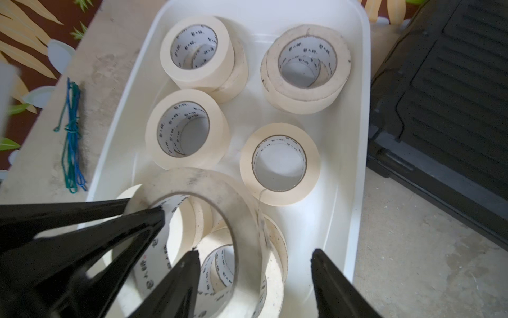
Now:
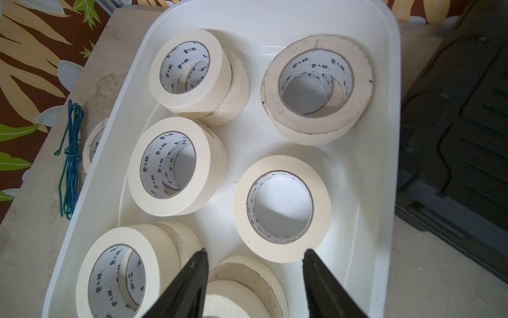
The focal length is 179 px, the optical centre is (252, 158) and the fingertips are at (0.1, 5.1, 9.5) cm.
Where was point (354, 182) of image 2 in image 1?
[338, 142]
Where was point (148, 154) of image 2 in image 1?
[163, 122]
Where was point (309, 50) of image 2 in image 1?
[302, 36]
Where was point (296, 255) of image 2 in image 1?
[291, 200]
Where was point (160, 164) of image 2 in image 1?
[171, 134]
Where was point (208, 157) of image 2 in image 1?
[221, 122]
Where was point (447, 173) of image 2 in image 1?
[402, 126]
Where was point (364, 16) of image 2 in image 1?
[344, 11]
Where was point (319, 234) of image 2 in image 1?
[311, 183]
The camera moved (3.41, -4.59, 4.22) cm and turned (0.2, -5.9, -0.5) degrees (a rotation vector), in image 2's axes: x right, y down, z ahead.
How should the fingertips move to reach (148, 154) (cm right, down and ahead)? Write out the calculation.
In image 1: (163, 122)
Lens distortion: small
Without the rotation = (163, 122) rotated by (-0.2, 5.9, 0.5) degrees = (185, 124)
Shift in x = 185 − 148 = 37 px
Pixels from centre = 185 − 252 = -67 px
Depth = (focal length × move right − pixels from centre × move ahead) / shift = (179 × 3.41 − (-67) × 4.22) / 37 = (610.39 − (-282.74)) / 37 = 893.13 / 37 = 24.1 cm
Right of the camera = (x − centre x) × depth / focal length = (148 − 252) × 24.1 / 179 = -14.0 cm
Down from the camera = (y − centre y) × depth / focal length = (154 − 158) × 24.1 / 179 = -0.5 cm
Offset = (right, down, depth) − fingertips = (-14.0, -0.5, 24.1) − (0.1, 5.1, 9.5) = (-14.1, -5.6, 14.6) cm
Between the fingers? no
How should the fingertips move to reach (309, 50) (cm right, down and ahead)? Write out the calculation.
In image 1: (302, 36)
Lens distortion: small, but non-square pixels can throw off triangulation
Estimated depth ≈ 21.0 cm
Right of the camera ≈ 6.7 cm
Down from the camera ≈ -11.8 cm
Offset = (right, down, depth) − fingertips = (6.7, -11.8, 21.0) − (0.1, 5.1, 9.5) = (6.6, -16.9, 11.5) cm
Between the fingers? no
